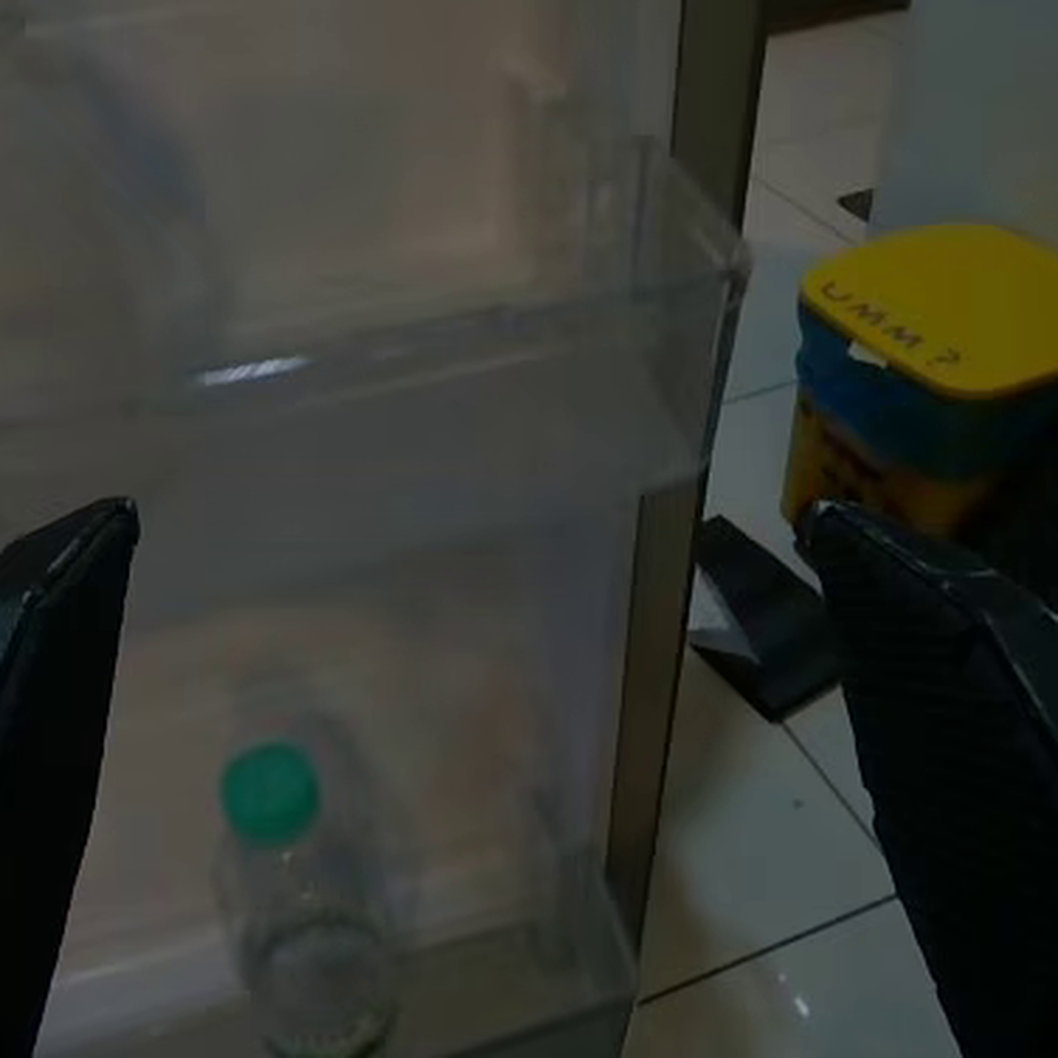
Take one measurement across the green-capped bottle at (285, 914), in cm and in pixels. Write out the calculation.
Physical span ≈ 5.9 cm
Opposite edges: (233, 928), (380, 890)
Span in pixels = √((380 - 233)² + (928 - 890)²) = 152 px
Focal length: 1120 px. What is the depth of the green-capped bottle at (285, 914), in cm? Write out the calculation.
Distance from the camera = focal length × physical span / span in pixels = 1120 × 5.9 / 152 = 43.5 cm
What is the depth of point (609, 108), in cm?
29.8
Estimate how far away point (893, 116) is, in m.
1.119
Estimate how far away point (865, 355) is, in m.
0.942
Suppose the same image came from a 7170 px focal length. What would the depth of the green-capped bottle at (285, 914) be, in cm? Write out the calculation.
Distance from the camera = focal length × physical span / span in pixels = 7170 × 5.9 / 152 = 278.3 cm
